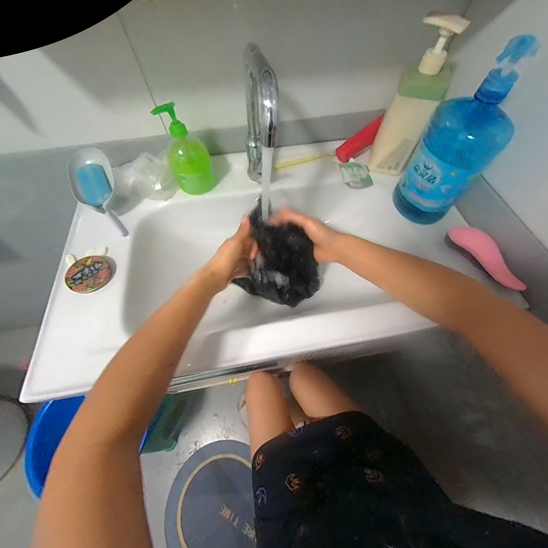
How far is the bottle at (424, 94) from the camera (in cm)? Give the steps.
Endpoints: (453, 13), (387, 175)
Real span ≈ 34.0 cm
Span in the image = √((453 - 387)² + (175 - 13)²) = 175 px
Focal length ≈ 230 px
Distance = focal length × real span / span in the image = 230 × 34.0 / 175 = 44.7 cm
